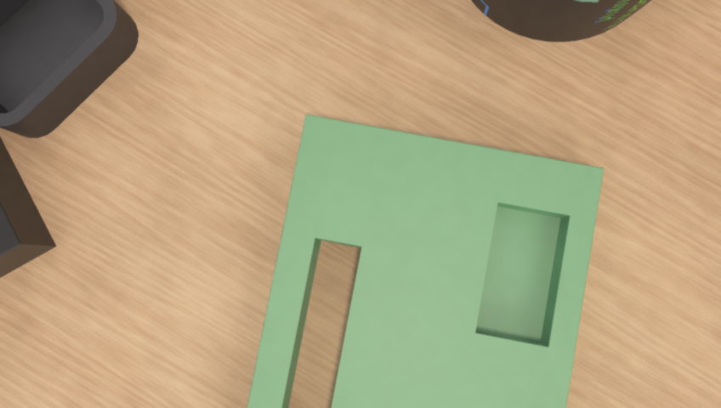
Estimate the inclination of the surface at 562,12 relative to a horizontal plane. 88°
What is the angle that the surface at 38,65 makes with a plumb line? 90°
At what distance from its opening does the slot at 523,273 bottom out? 1.5 centimetres
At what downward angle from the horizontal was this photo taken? 84°
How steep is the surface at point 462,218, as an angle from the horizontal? 0°
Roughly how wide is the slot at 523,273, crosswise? 3.1 centimetres
